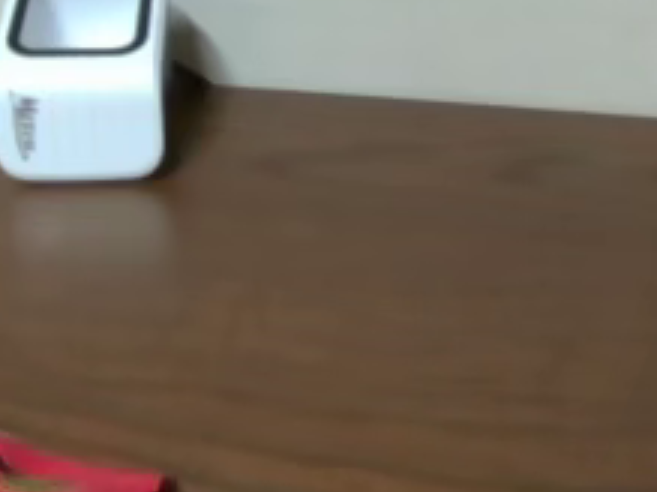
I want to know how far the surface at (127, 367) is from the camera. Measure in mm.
389 millimetres
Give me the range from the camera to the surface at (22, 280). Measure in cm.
44.3 centimetres
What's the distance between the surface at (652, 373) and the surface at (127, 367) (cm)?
20.8 centimetres
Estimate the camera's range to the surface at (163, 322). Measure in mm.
415 millimetres
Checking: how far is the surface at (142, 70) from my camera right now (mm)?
494 millimetres
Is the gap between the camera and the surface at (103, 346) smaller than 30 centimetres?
No
